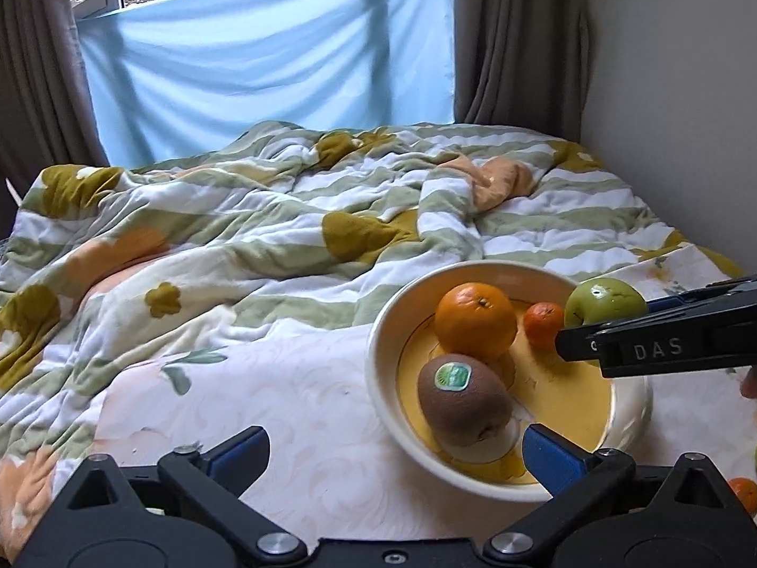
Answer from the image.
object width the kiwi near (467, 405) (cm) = 4.8
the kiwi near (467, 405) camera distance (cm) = 21.6
